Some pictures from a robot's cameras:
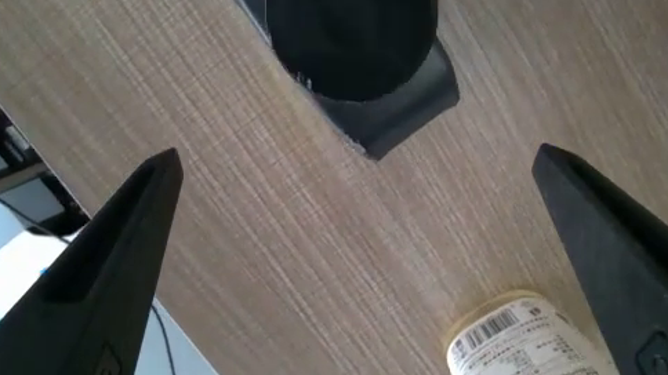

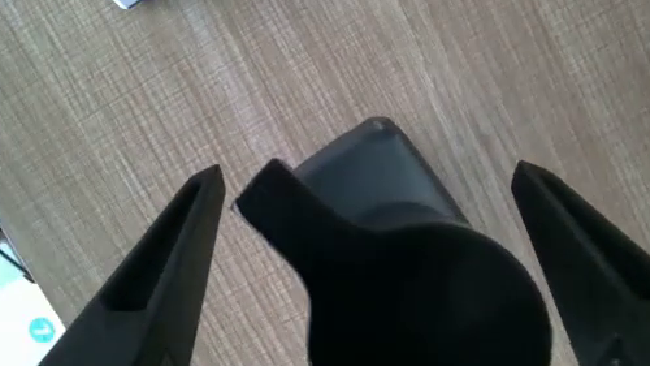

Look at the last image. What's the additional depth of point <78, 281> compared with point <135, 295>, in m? 0.111m
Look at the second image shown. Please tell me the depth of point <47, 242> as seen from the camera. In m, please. 0.192m
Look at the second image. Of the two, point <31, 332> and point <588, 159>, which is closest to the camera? point <588, 159>
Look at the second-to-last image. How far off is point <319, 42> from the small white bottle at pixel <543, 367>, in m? 0.154m
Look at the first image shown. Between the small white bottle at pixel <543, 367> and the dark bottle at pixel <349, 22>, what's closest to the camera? the dark bottle
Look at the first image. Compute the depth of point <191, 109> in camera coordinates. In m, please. 0.214m
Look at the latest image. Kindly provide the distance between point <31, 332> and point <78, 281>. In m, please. 0.851m
